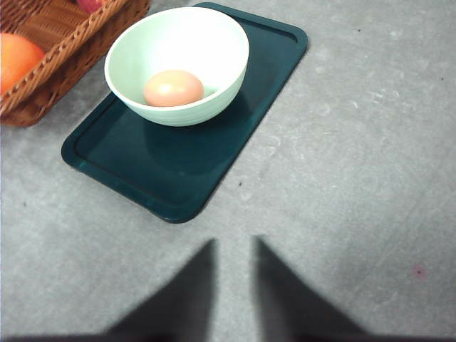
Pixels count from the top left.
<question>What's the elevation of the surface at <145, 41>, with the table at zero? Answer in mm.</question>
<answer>48 millimetres</answer>
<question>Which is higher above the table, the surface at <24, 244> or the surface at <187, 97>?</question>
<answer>the surface at <187, 97></answer>
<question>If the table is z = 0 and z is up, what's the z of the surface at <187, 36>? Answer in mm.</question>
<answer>39 millimetres</answer>
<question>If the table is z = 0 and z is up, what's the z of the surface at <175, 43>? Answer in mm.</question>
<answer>35 millimetres</answer>
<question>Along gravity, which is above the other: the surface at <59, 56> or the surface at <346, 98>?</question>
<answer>the surface at <59, 56></answer>
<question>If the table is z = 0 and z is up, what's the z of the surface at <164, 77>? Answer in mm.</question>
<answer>49 millimetres</answer>
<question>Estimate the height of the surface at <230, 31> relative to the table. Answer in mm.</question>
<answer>54 millimetres</answer>
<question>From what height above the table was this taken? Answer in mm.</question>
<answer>265 millimetres</answer>
